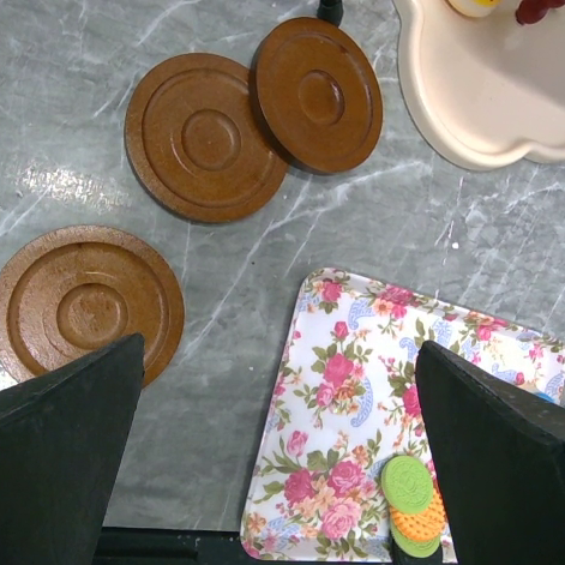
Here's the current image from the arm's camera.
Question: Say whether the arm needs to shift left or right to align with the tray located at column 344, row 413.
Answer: Right.

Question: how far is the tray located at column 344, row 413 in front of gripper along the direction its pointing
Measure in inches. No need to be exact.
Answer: 3 inches.

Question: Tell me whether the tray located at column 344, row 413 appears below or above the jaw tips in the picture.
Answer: Below.

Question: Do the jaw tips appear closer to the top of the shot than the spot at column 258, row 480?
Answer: Yes.

